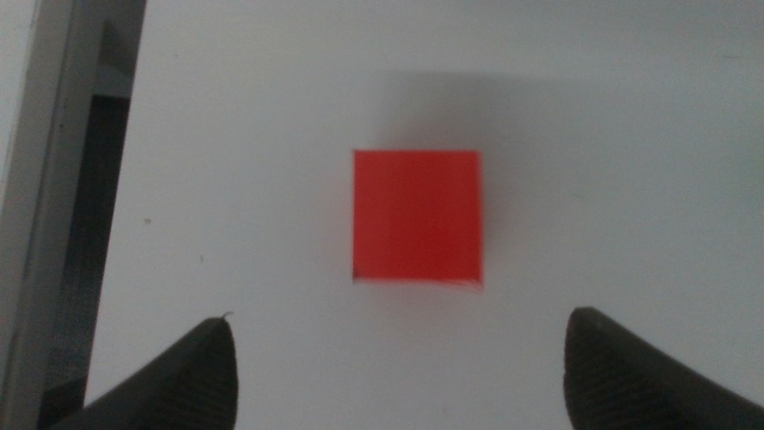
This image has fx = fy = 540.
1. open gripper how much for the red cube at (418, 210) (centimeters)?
Roughly 4.8 cm.
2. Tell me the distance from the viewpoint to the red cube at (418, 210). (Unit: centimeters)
Roughly 20.6 cm.
